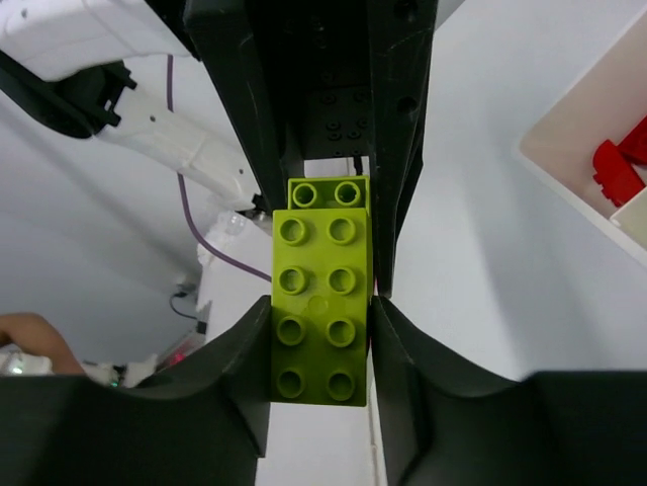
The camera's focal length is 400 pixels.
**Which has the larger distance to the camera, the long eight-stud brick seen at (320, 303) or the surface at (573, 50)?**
The surface at (573, 50)

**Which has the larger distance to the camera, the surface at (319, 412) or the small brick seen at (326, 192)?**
The surface at (319, 412)

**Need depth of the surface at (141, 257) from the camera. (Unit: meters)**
1.330 meters

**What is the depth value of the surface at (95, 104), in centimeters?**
39.1 centimeters

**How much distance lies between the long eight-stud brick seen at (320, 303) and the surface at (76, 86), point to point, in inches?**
15.2 inches

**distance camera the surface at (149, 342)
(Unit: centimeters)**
179.8 centimeters

